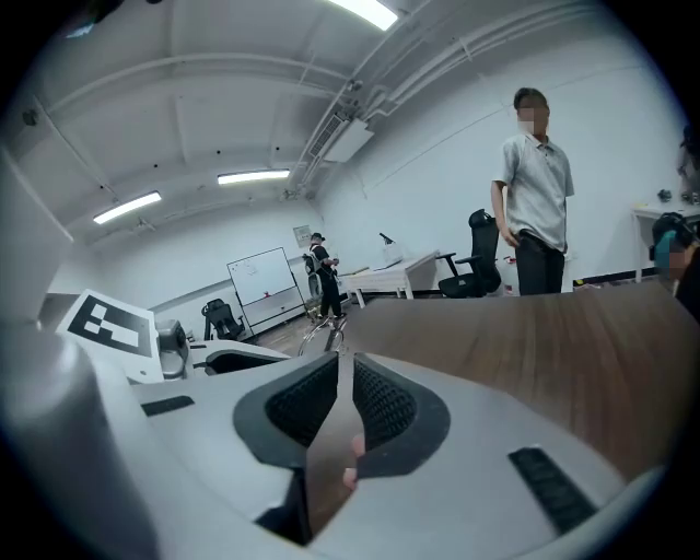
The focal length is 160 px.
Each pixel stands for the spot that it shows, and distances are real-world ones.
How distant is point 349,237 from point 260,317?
276.2 centimetres

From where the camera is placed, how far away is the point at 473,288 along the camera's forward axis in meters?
1.31

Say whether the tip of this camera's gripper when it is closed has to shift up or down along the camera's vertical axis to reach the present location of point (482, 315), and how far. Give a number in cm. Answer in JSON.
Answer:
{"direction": "down", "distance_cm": 7.4}

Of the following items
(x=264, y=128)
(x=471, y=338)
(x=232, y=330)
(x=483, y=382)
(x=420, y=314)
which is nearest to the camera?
(x=483, y=382)

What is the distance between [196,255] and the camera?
2.78 m

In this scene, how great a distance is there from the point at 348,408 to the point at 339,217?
12.885ft

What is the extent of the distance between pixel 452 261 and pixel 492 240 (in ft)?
1.82

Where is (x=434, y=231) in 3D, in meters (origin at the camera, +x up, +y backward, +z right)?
(0.623, -2.208, 1.311)

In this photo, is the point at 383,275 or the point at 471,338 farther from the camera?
the point at 383,275

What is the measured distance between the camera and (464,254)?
6.420 feet

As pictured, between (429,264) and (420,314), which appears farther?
(429,264)

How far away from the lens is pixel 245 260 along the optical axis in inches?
119.15

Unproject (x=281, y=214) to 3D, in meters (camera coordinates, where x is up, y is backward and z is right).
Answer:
(1.487, -3.888, -1.607)

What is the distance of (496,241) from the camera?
115.8cm

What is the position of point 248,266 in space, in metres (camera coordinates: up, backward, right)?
(0.149, -3.051, -1.944)

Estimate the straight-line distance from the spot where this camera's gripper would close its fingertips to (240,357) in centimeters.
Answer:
10.4

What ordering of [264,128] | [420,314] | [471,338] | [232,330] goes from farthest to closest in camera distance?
[232,330], [264,128], [420,314], [471,338]

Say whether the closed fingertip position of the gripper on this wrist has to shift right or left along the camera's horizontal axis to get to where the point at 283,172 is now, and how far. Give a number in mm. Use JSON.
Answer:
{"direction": "left", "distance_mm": 1050}

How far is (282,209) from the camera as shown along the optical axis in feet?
12.85

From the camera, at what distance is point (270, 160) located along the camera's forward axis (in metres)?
2.51

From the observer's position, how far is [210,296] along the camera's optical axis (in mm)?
2917

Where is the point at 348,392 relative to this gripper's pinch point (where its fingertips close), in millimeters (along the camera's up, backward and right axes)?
(-229, -237, 14)

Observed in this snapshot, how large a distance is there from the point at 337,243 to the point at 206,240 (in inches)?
122.13

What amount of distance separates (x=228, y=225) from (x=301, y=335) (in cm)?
289.0

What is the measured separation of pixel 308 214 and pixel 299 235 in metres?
0.67

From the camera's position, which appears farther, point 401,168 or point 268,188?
point 268,188

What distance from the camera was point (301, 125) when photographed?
7.153 ft
